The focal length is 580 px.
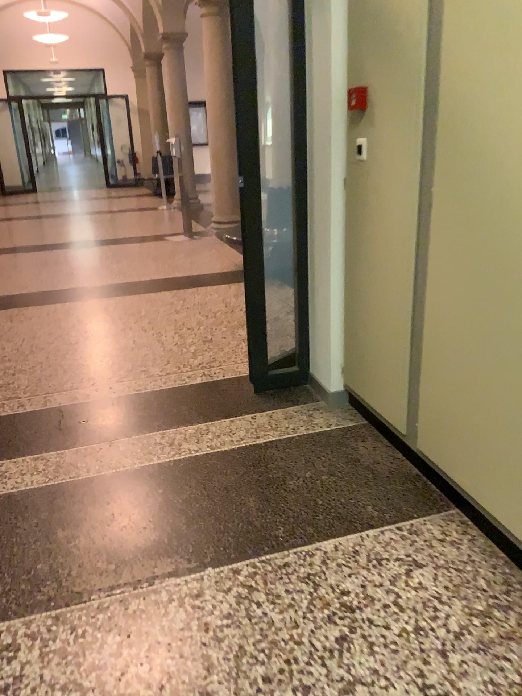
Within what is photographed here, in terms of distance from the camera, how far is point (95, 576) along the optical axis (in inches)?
76.8

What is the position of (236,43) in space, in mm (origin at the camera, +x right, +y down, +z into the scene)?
(-110, -1404, 2734)

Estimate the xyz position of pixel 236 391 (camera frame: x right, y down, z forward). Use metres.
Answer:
(-0.13, 0.29, 3.26)

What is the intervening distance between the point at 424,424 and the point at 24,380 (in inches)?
95.3

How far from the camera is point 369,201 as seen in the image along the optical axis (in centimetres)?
248

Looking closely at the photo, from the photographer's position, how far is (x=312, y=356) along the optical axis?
10.7ft

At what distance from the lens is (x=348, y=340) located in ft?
9.59

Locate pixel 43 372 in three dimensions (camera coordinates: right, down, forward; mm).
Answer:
(-1360, 202, 3635)

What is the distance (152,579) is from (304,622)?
53 cm

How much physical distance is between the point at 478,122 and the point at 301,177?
1.29 meters

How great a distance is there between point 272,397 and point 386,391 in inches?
29.6

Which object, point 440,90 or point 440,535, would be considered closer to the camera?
point 440,90

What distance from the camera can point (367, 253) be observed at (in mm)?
2582

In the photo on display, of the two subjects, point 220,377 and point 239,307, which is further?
point 239,307

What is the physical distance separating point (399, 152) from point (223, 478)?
149cm

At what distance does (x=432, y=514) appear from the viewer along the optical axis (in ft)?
7.17

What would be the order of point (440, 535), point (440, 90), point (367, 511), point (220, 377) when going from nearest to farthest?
point (440, 90) → point (440, 535) → point (367, 511) → point (220, 377)

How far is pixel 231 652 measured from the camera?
5.45 ft

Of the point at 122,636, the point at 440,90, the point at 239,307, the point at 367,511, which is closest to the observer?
the point at 122,636

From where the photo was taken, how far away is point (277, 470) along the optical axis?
251 cm

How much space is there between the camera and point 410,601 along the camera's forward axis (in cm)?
180

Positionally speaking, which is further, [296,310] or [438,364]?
[296,310]

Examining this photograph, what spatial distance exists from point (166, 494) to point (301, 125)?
1834 millimetres
